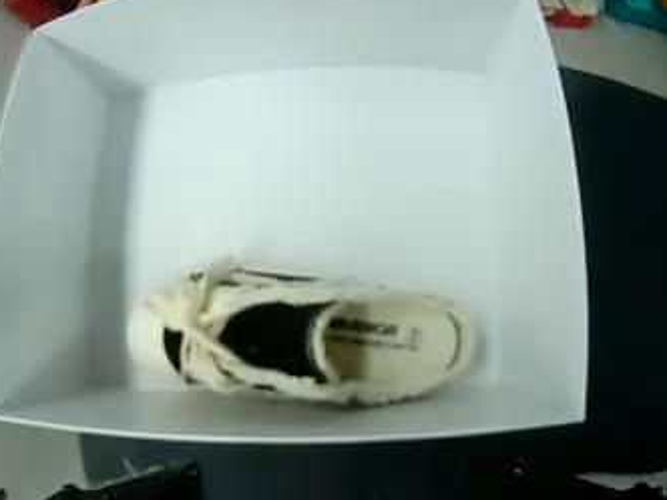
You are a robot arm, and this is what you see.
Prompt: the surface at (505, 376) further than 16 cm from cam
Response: Yes

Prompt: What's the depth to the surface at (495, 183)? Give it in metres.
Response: I'd estimate 0.344 m.

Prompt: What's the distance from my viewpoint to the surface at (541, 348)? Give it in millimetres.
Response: It's roughly 246 mm from the lens.

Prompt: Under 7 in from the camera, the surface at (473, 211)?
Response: No

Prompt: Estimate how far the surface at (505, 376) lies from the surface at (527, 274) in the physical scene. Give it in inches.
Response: It comes to 3.6 in.

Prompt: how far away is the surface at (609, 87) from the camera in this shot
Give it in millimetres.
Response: Somewhere near 369 mm.

